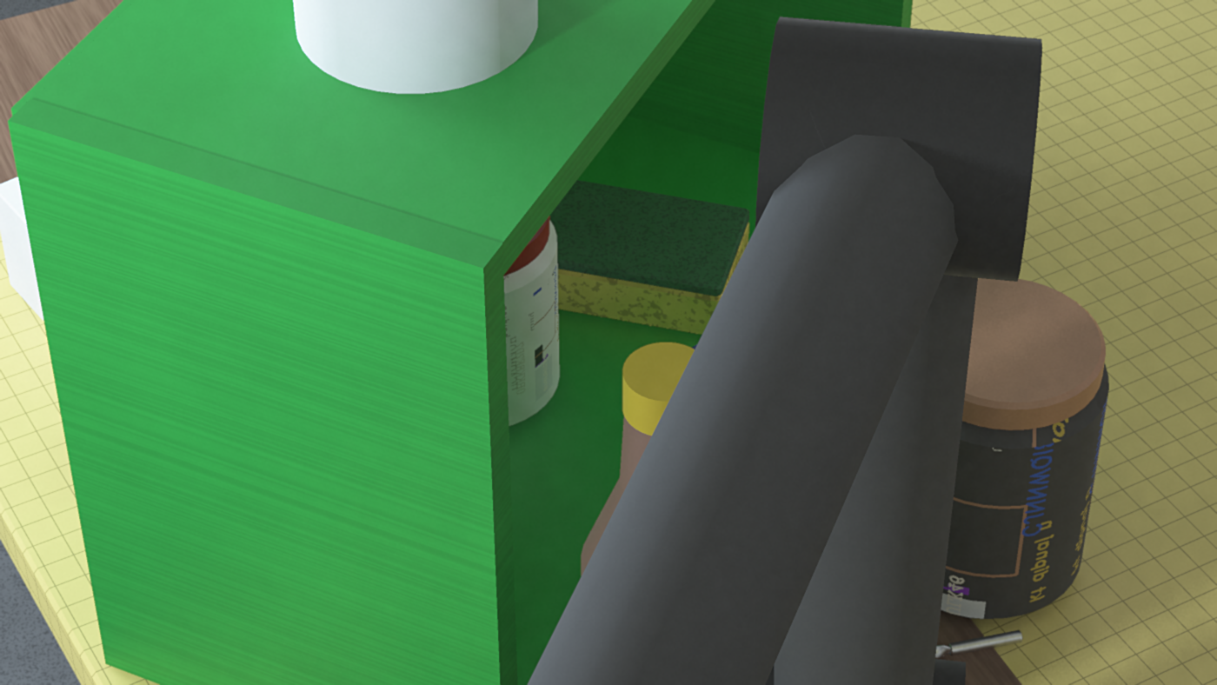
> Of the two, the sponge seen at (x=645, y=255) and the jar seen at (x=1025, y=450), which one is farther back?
sponge
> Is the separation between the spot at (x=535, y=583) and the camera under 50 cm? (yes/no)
no
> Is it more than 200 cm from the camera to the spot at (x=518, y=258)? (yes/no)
no
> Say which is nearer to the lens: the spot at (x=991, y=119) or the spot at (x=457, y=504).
spot at (x=991, y=119)
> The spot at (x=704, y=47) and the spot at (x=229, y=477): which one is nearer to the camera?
spot at (x=229, y=477)
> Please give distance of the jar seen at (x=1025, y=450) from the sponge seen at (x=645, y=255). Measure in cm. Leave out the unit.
24.8
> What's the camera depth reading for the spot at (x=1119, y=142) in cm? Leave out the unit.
143.4
